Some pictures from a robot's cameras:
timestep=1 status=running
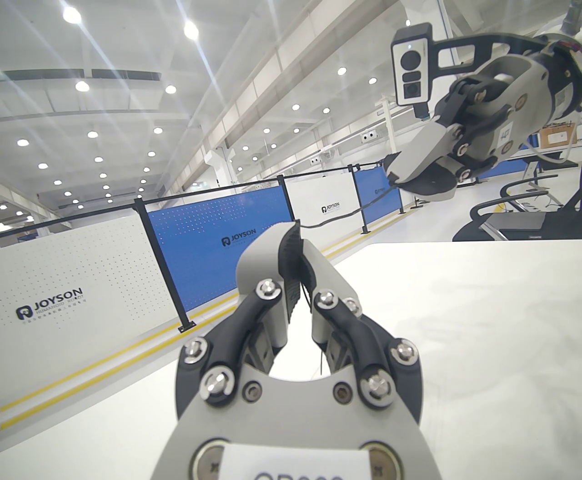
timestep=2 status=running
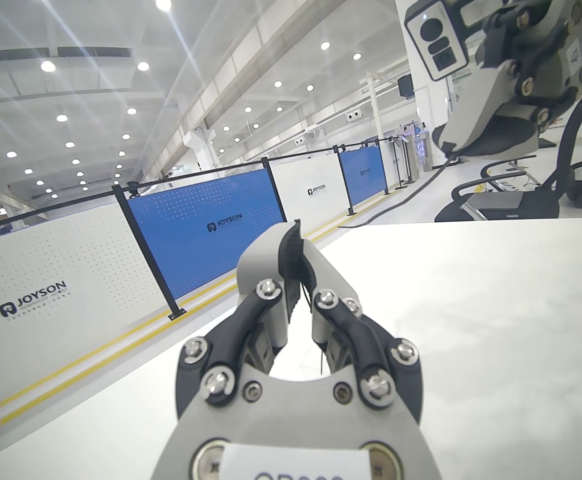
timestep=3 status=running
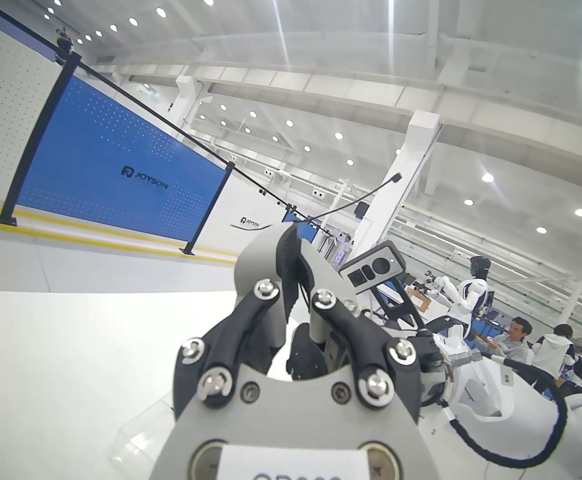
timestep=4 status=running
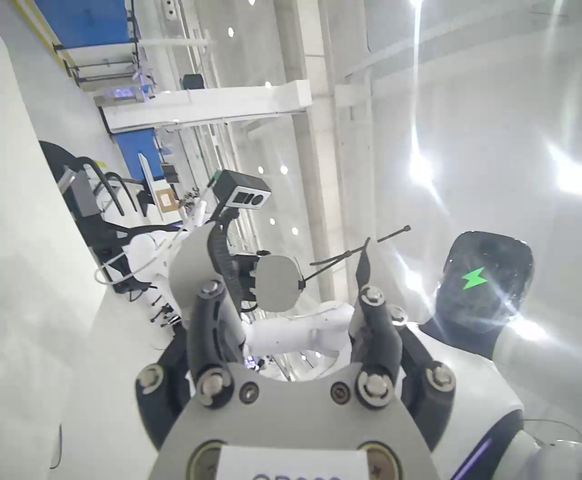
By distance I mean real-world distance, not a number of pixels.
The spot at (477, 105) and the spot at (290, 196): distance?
3.78 m or so.
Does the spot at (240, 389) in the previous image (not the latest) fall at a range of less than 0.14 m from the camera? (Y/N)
Y.
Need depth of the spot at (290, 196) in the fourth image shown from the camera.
The depth is 5.40 m.
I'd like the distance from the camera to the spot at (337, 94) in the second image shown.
4.98 m from the camera.
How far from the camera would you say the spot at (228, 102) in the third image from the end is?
5.05 m or so.
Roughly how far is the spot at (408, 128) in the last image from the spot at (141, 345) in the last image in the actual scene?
Somewhere around 4.62 m.
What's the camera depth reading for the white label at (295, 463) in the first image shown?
About 0.05 m from the camera.
